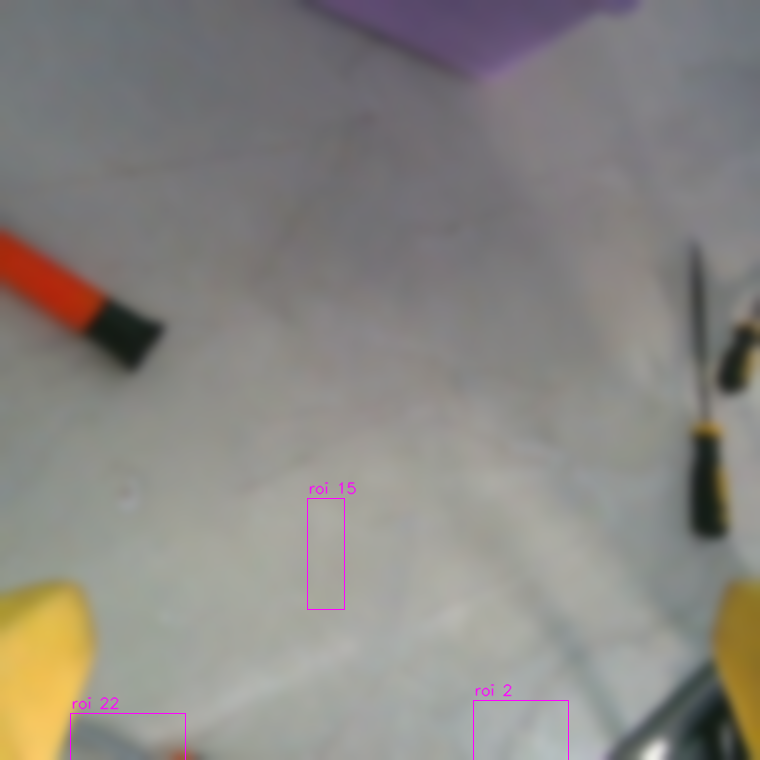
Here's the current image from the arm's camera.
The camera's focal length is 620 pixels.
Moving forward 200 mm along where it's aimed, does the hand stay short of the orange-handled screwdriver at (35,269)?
No.
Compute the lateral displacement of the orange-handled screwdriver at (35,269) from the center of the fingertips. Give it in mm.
89 mm left.
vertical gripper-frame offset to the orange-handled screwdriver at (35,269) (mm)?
31 mm up.
